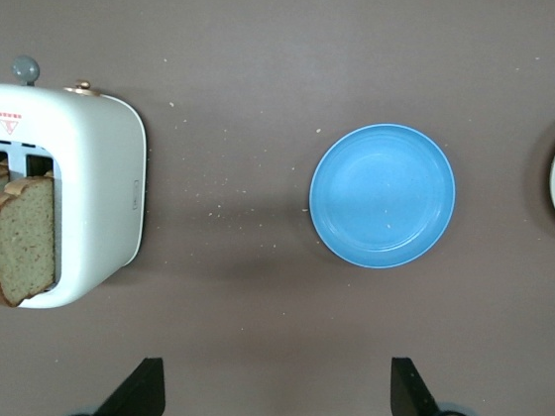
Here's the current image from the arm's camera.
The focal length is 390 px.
- lateral correction for the toaster: Left
- lateral correction for the slice at pixel column 19, row 262: Left
- lateral correction for the blue plate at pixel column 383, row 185: Right
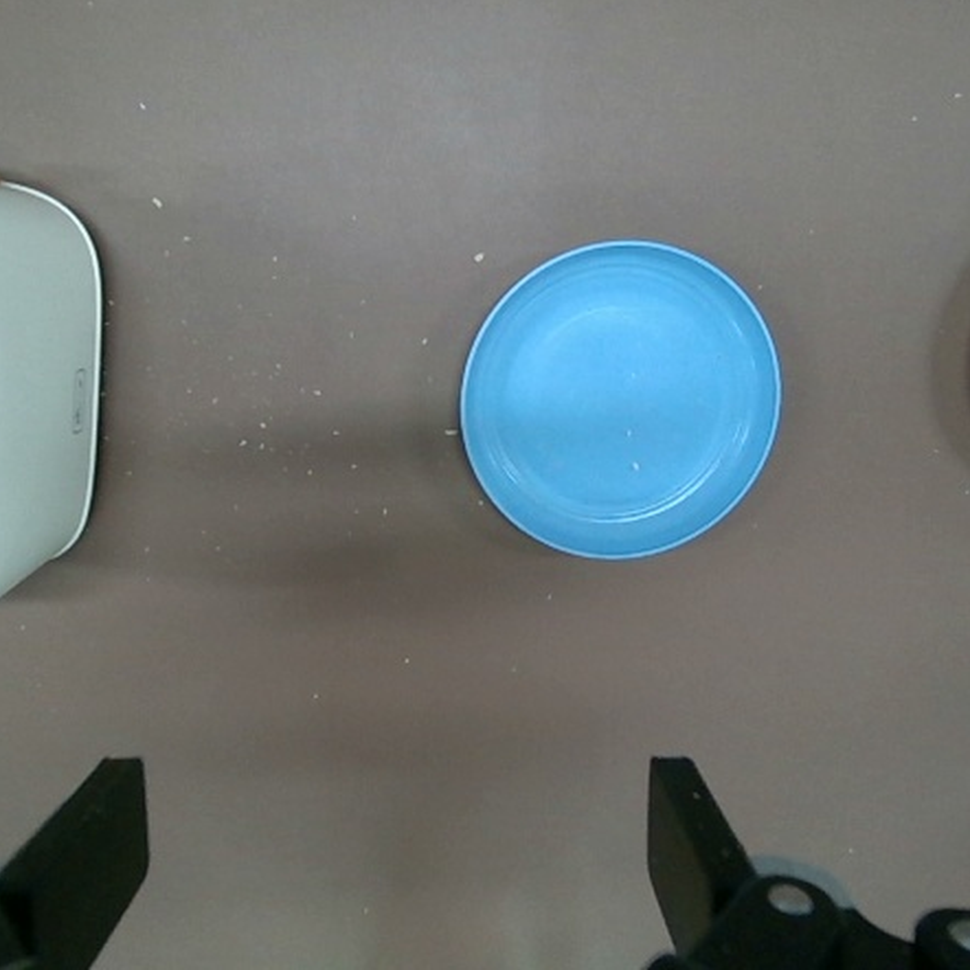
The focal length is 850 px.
- lateral correction for the blue plate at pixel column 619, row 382: Right
